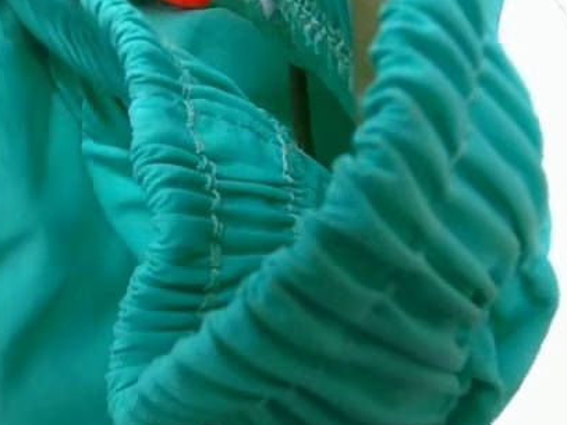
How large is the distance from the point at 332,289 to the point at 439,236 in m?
0.01

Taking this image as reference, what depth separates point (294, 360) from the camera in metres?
0.06

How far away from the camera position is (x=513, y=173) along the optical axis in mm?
60

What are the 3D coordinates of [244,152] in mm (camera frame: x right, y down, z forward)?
(-5, -8, 78)

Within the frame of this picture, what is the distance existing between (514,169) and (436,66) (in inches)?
0.56

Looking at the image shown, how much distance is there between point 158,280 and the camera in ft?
0.21

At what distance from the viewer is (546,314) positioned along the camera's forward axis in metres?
0.07

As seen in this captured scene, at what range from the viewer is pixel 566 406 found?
182mm

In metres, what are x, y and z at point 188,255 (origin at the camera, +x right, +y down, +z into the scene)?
(-0.011, 0.005, 0.066)

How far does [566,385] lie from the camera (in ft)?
0.61

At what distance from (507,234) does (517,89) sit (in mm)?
16

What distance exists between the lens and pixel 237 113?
0.08 metres

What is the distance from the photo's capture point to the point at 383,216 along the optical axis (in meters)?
0.06

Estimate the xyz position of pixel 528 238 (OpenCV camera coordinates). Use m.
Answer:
(0.028, 0.003, 0.062)

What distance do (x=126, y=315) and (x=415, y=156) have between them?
0.04 meters

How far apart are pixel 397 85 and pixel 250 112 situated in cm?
3.2

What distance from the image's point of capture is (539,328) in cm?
6.6
